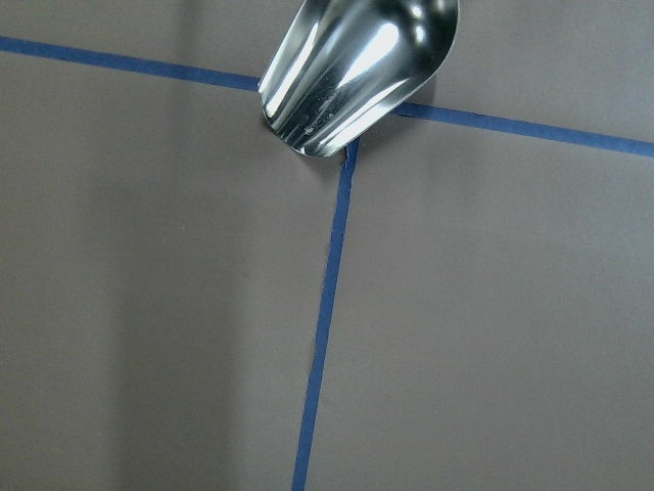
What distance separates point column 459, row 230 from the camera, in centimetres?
Looks like 35 cm.

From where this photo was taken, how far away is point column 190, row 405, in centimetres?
Somewhere near 35 cm.

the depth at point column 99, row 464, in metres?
Somewhere near 0.35 m.

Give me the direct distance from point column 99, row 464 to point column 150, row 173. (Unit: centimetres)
~22 cm

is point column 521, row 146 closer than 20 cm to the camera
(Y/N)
N

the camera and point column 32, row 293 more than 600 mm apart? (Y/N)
N

